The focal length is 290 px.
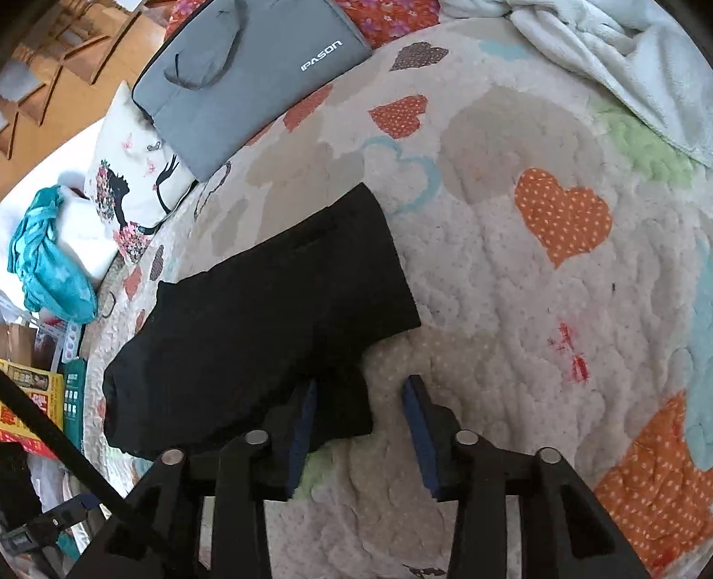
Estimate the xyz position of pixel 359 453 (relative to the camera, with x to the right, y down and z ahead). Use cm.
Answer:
(0.1, 7.3, 11.3)

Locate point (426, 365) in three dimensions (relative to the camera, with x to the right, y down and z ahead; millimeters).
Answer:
(30, 32, 116)

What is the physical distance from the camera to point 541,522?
4.2 centimetres

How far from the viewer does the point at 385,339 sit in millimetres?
132

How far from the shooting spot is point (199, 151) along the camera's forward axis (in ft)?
1.352

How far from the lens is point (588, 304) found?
3.38 inches

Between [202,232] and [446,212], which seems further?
[202,232]

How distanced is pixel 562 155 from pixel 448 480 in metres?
0.165

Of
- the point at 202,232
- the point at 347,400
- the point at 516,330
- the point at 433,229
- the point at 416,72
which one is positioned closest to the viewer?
the point at 516,330

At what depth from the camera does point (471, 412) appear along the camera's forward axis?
98 millimetres

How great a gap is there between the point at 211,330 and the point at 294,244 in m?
0.092

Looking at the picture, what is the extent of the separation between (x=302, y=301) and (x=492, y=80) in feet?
0.745

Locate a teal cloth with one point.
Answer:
(44, 262)

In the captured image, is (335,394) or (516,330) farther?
(335,394)

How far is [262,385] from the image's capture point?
150 mm

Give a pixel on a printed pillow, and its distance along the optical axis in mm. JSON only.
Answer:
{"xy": [129, 192], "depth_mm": 447}

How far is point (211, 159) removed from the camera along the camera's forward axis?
1.379 ft

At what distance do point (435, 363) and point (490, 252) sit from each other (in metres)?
0.057

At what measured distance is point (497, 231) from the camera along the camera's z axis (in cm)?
12.5

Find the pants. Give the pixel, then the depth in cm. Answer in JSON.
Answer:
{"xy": [268, 323], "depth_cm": 16.5}
